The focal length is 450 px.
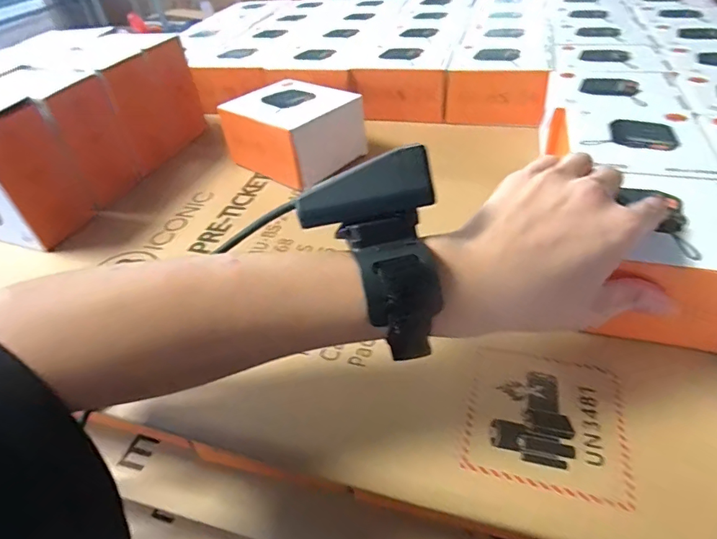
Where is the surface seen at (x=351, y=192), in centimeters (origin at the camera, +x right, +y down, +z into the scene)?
(-0.3, -3.8, 22.5)

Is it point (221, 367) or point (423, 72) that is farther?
point (423, 72)

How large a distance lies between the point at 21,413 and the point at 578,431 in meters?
0.26

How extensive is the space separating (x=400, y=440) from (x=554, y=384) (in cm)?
9.8

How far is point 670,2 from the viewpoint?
652 mm

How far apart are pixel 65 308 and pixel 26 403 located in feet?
0.13

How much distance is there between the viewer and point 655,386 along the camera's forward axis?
26.1 centimetres

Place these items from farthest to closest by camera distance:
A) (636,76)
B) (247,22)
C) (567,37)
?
(247,22)
(567,37)
(636,76)

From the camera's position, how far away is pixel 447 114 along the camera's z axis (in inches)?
20.85

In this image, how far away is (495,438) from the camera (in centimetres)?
24.7

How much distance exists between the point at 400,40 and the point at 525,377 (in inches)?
19.45

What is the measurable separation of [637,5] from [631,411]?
654 mm

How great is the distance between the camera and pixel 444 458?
240mm

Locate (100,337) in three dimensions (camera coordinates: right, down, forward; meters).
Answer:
(-0.110, 0.029, 0.193)

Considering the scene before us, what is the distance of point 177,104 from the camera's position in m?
0.53

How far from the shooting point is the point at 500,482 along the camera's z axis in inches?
9.05

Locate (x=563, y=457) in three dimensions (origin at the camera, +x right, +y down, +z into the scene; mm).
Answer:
(107, 98, 236)

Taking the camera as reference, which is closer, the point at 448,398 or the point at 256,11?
the point at 448,398

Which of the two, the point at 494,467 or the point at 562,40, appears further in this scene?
the point at 562,40

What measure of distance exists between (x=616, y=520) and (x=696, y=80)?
1.366 ft

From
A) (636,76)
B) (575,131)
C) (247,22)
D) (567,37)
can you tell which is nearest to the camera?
(575,131)

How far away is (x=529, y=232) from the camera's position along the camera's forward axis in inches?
8.80

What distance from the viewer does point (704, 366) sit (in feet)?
0.88
